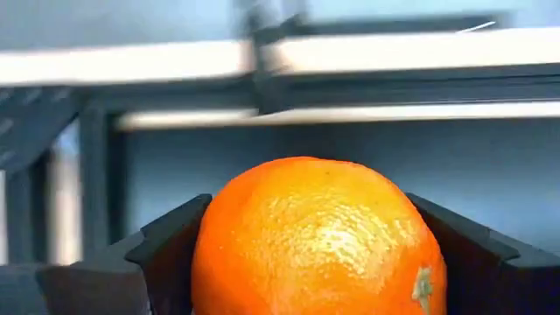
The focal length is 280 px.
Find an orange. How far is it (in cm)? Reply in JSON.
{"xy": [318, 246], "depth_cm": 6.4}
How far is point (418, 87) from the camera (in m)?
0.166
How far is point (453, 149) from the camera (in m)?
0.168
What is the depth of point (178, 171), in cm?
19.0
